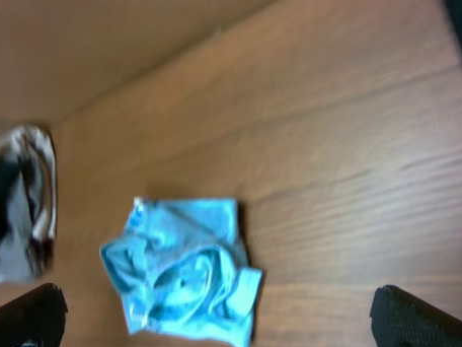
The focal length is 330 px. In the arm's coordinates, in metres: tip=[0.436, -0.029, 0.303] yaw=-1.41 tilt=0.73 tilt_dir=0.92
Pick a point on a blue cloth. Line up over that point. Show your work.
Blue cloth: at (185, 282)
Spot straight below the gripper: (368, 233)
Gap right in the image: about -0.218 m
Gap up in the image: about -0.073 m
Image right, in the arm's axes = (cos(yaw), sin(yaw)) = (cos(-1.41), sin(-1.41)) = (0.160, -0.987)
Image up, in the arm's axes = (-sin(yaw), cos(yaw)) = (0.987, 0.160)
Move = gap right * image right + gap up * image up = -0.218 * (0.160, -0.987) + (-0.073) * (0.987, 0.160) = (-0.107, 0.203) m
Target = tip + move = (0.436, -0.029) + (-0.107, 0.203) = (0.329, 0.174) m
Length of the move = sqrt((-0.107)^2 + 0.203^2) = 0.229 m
Lined up already (within 0.02 m)? 0.229 >= 0.02, so no
